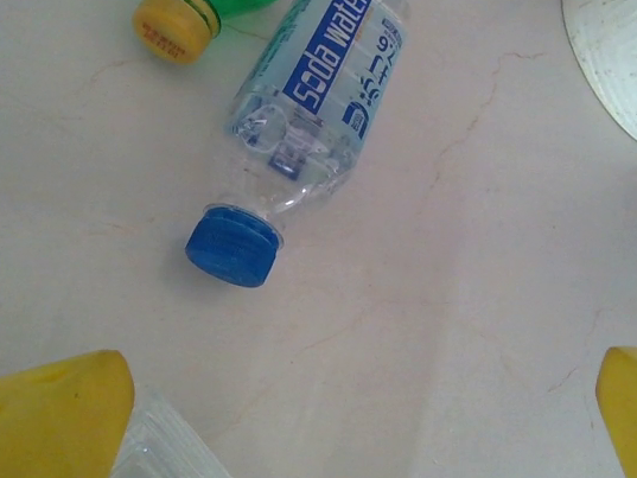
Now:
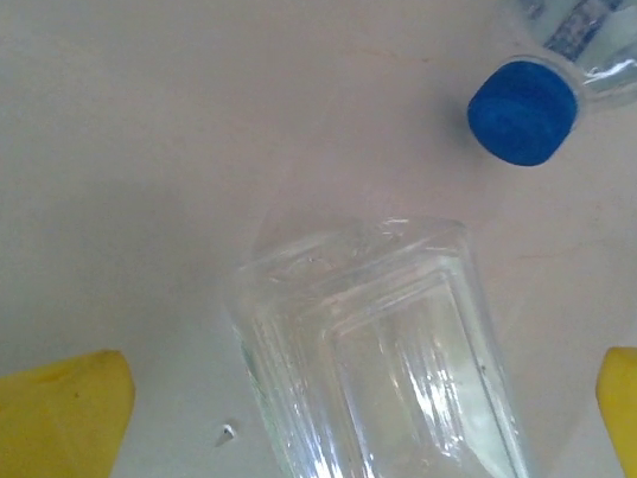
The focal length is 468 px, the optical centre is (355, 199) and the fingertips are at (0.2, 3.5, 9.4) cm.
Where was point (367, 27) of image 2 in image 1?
[82, 214]
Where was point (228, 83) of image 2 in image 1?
out of view
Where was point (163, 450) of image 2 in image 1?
out of view
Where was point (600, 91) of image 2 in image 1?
[292, 208]
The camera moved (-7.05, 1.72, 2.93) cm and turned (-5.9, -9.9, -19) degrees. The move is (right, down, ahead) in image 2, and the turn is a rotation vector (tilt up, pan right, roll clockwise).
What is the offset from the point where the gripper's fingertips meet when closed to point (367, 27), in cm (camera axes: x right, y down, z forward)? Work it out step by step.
Same point in image 1: (82, 214)
Lens distortion: small
Without the rotation = (82, 214) rotated by (5.9, 9.9, 19) degrees = (195, 96)
Disparity in x = 195 - 367 = -172 px
Pixels from centre = 195 - 355 = -160 px
Depth = (focal length * move right - pixels from centre * move ahead) / disparity = (468 * (-7.05) - (-160) * 2.93) / (-172) = (-3299.4 - (-468.8)) / (-172) = -2830.6 / (-172) = 16.5 cm
Right of the camera = (x - centre x) * depth / focal length = (367 - 355) * 16.5 / 468 = 0.4 cm
Down from the camera = (y - centre y) * depth / focal length = (27 - 199) * 16.5 / 468 = -6.1 cm
From the fingertips = (right, down, depth) - fingertips = (0.4, -6.1, 16.5) - (0.2, 3.5, 9.4) = (0.2, -9.6, 7.1) cm
Between the fingers? no
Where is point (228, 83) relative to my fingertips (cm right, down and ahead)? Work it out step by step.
Same point in image 1: out of view, so can't triangulate
Depth: about 14.0 cm
Right of the camera = (x - centre x) * depth / focal length = (228 - 355) * 14.0 / 468 = -3.8 cm
Down from the camera = (y - centre y) * depth / focal length = (83 - 199) * 14.0 / 468 = -3.5 cm
From the fingertips = (right, down, depth) - fingertips = (-3.8, -3.5, 14.0) - (0.2, 3.5, 9.4) = (-4.0, -7.0, 4.6) cm
Between the fingers? no
